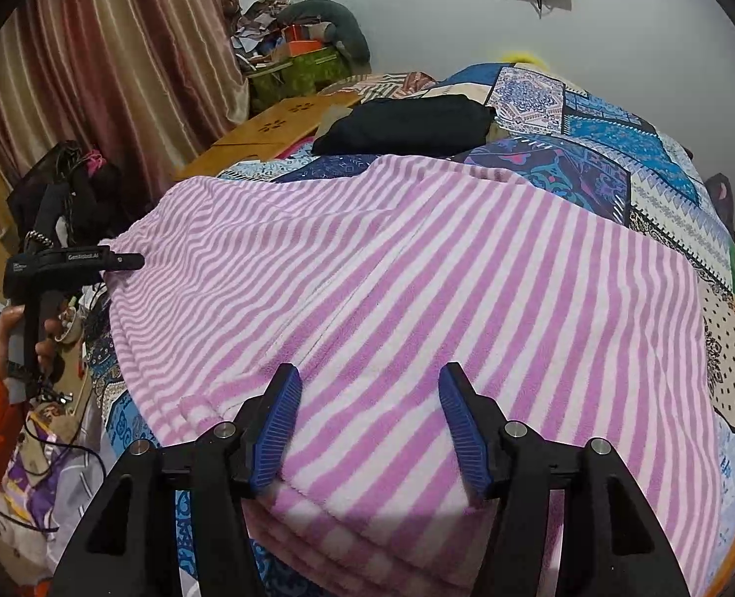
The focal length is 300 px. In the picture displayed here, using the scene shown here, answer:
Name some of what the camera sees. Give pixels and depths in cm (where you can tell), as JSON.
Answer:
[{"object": "pink-and-white striped fleece pants", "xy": [401, 292], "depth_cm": 14.3}, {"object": "flat wooden lap tray", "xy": [278, 119], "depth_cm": 73.2}, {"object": "patchwork-quilted bed", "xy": [647, 178]}, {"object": "folded black garment", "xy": [406, 124], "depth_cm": 37.5}]

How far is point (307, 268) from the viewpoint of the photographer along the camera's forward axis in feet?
0.590

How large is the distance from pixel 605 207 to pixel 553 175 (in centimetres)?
6.9

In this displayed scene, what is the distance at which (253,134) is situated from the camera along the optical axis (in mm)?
695

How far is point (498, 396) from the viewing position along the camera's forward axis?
10.5cm

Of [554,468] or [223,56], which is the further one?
[223,56]

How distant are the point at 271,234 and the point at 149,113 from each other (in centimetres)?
155.5

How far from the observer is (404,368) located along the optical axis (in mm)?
119

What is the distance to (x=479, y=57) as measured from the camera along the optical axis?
108.7 cm

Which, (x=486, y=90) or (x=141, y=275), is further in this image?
(x=486, y=90)

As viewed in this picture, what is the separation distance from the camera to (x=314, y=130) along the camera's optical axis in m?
0.648

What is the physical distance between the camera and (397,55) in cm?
128.3

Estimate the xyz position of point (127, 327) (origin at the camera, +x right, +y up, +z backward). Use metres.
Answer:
(-0.189, -0.023, -0.185)

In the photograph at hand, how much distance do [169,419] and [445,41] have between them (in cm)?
175.0

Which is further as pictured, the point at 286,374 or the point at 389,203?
the point at 389,203

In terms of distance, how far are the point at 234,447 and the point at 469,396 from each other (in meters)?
0.073

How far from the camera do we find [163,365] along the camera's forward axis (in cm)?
15.4

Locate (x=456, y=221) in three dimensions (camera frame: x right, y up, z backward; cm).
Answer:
(5.3, 4.6, -17.4)
